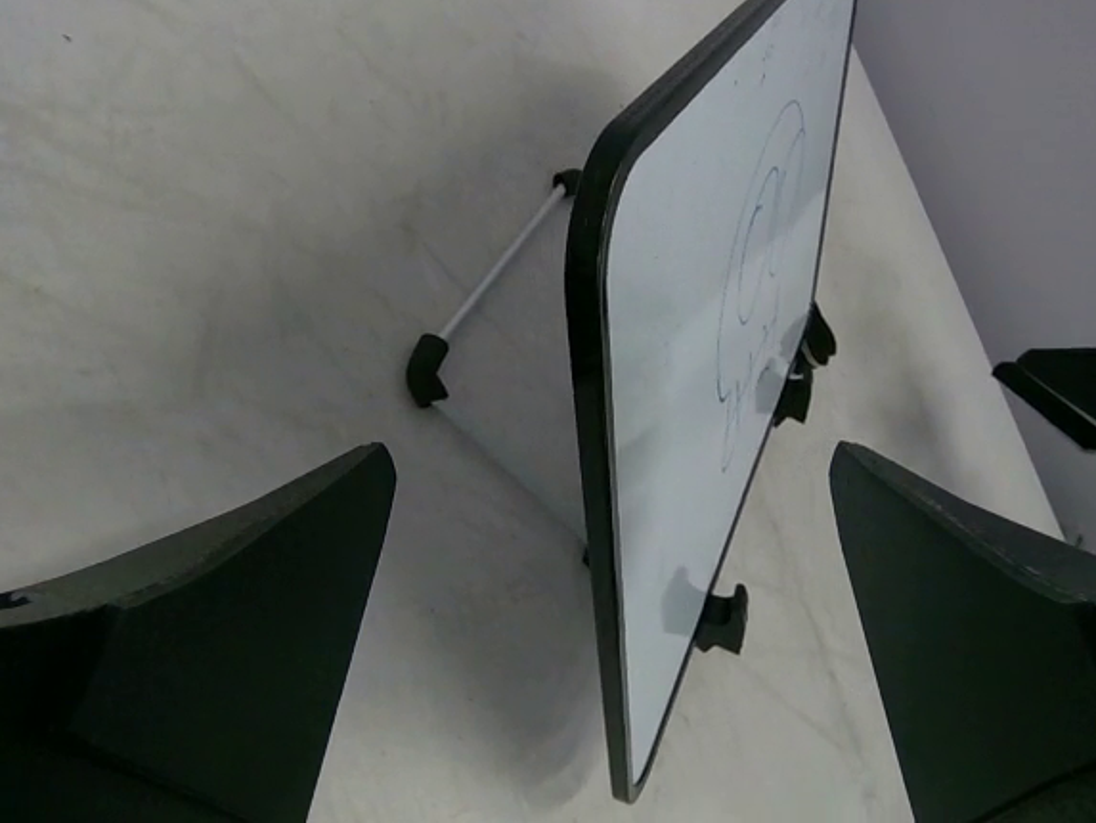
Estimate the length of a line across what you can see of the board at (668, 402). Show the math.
Real span ≈ 19.6 cm
Opposite edges: (611, 772), (729, 18)
Span in pixels = √((729 − 611)² + (772 − 18)²) = 763 px
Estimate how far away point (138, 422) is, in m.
0.194
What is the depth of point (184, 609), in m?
0.080
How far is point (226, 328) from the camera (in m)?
0.219
